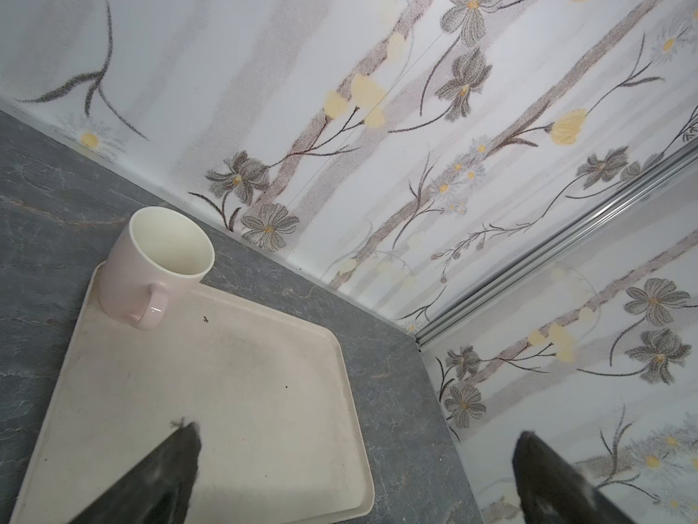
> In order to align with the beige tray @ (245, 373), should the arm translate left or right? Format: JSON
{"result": "left"}
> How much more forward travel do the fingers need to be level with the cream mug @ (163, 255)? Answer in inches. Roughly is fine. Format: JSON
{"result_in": 10}
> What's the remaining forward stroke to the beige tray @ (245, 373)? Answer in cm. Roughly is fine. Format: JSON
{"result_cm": 23}
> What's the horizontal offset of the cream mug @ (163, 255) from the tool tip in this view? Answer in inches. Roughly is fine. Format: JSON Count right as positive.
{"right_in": -8}
